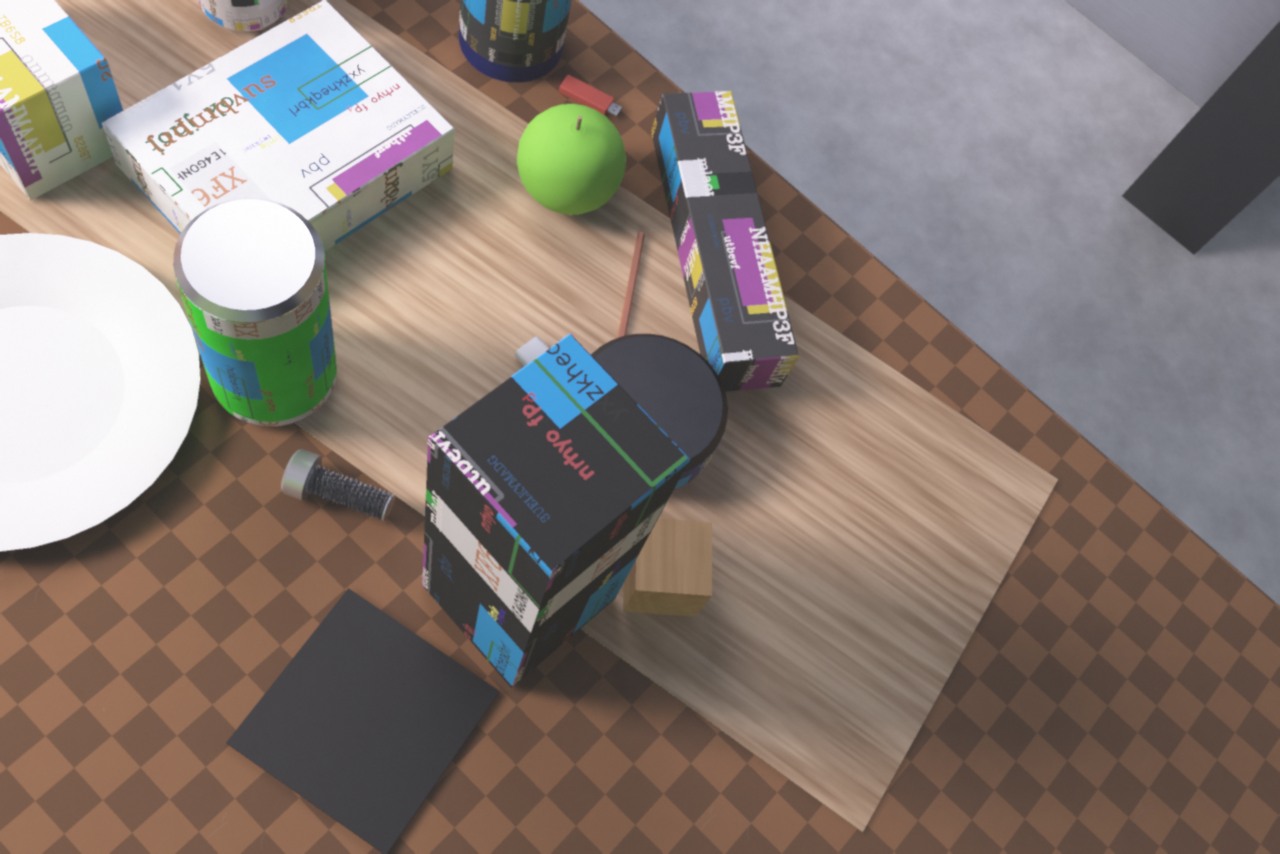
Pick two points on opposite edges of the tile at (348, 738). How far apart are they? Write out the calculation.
Real size: about 9.2 cm
Endpoints: (306, 799), (419, 636)
Size in the image = sqrt((419 - 306)^2 + (799 - 636)^2) = 198 px
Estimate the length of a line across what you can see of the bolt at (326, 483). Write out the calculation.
Real size: about 5.6 cm
Endpoints: (286, 468), (391, 508)
Size in the image = sqrt((391 - 286)^2 + (508 - 468)^2) = 112 px
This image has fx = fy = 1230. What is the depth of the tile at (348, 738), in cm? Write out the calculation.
Depth = focal length * real size / size in the image = 1230 * 9.2 / 198 = 57.2 cm
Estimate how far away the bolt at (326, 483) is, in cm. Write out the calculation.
Depth = focal length * real size / size in the image = 1230 * 5.6 / 112 = 61.5 cm
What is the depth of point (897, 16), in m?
1.823
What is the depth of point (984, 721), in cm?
65.7
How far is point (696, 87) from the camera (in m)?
1.704
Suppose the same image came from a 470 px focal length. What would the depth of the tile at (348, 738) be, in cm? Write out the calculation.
Depth = focal length * real size / size in the image = 470 * 9.2 / 198 = 21.8 cm
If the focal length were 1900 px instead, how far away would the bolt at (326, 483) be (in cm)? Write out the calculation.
Depth = focal length * real size / size in the image = 1900 * 5.6 / 112 = 95.0 cm
